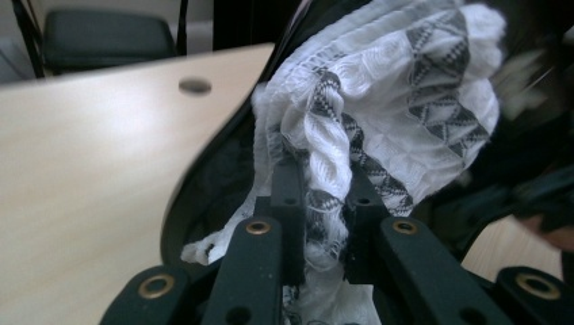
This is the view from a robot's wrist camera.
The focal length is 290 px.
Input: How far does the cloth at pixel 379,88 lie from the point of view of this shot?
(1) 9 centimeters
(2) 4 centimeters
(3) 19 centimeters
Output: (1)
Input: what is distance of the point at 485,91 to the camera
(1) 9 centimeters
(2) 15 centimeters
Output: (1)
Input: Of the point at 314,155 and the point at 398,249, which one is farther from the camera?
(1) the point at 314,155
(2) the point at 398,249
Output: (1)
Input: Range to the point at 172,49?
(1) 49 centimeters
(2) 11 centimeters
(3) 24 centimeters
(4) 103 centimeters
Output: (4)
